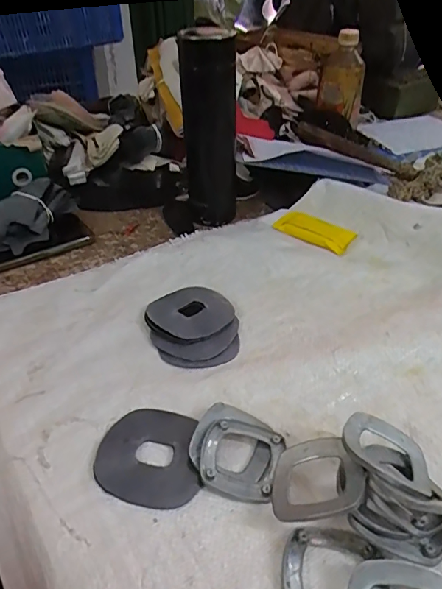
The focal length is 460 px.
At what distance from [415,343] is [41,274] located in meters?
0.408

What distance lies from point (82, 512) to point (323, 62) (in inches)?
30.84

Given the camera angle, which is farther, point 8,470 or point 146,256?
point 146,256

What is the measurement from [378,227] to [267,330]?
0.771 ft

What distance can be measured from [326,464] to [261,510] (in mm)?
58

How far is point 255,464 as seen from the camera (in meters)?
0.331

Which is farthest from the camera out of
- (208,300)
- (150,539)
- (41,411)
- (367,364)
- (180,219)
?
(180,219)

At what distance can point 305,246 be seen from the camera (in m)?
0.575

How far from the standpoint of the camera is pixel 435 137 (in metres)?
0.883

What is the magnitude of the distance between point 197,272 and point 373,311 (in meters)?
0.196

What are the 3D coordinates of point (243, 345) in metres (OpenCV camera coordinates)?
(0.021, 0.049, 0.433)

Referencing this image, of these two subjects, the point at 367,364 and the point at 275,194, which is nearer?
the point at 367,364

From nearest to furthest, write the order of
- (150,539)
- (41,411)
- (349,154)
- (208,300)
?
(150,539), (41,411), (208,300), (349,154)

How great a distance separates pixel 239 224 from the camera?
61.6 cm

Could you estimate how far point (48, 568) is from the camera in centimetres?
28.2

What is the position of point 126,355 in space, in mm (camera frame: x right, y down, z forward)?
(-89, 57, 427)

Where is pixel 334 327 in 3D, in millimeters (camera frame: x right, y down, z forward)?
(112, 33, 452)

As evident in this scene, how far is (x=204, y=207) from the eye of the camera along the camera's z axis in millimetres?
616

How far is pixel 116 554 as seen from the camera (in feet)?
0.935

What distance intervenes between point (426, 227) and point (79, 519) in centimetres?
48.8

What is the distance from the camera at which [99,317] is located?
46.3 centimetres

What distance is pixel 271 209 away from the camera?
664mm
